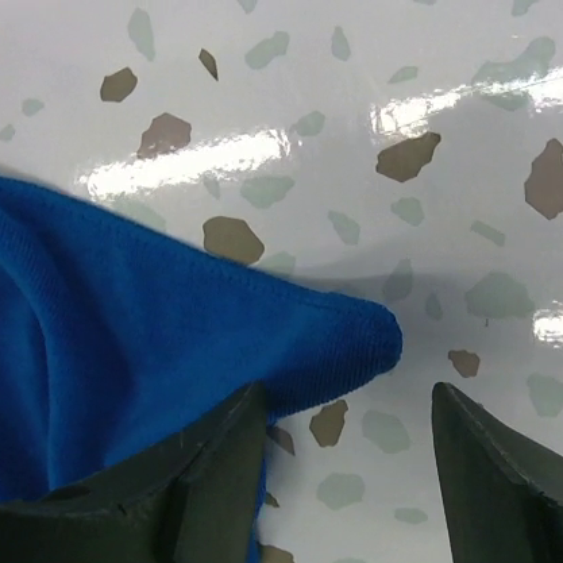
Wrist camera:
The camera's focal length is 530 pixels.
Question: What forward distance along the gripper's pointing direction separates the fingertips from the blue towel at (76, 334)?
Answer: 3.1 centimetres

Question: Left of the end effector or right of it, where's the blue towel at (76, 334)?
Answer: Left

